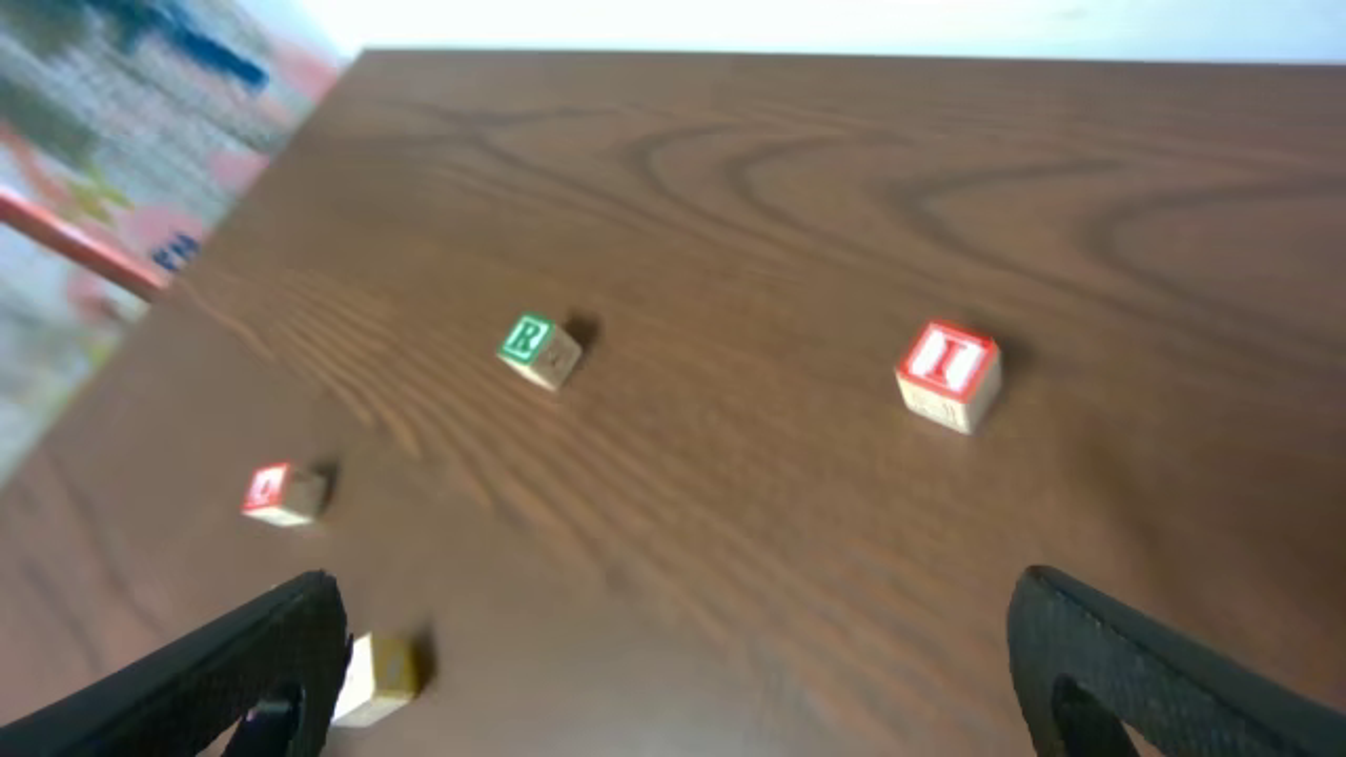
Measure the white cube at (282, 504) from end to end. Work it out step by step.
Real size ≈ 3.9 cm
Endpoints: (276, 525), (295, 467)
Size in the image = √((295 − 276)² + (525 − 467)²) = 61 px
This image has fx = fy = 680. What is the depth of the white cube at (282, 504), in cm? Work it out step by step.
Depth = focal length × real size / size in the image = 680 × 3.9 / 61 = 43.5 cm
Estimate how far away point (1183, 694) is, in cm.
6.3
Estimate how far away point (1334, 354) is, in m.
0.244
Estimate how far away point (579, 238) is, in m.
0.459
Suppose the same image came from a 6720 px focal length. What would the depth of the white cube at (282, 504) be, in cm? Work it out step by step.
Depth = focal length × real size / size in the image = 6720 × 3.9 / 61 = 429.6 cm
